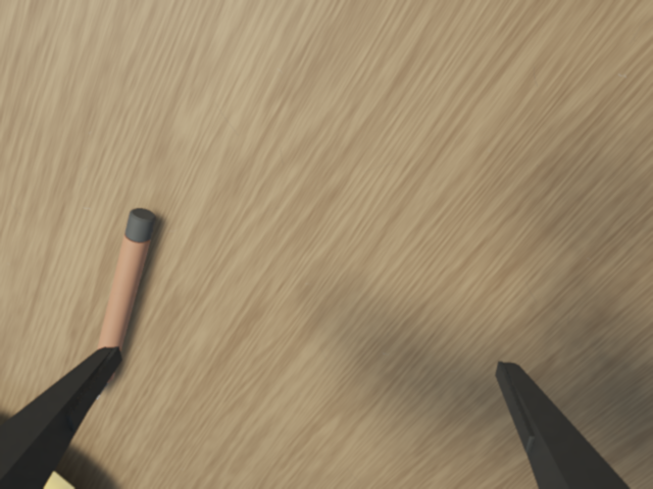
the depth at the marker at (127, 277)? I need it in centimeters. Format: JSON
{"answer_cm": 23.5}

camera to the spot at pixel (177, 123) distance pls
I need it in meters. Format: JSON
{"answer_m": 0.210}

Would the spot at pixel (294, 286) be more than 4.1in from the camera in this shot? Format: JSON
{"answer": true}

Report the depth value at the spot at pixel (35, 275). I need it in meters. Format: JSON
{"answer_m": 0.251}

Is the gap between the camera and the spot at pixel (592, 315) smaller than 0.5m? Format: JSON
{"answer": true}

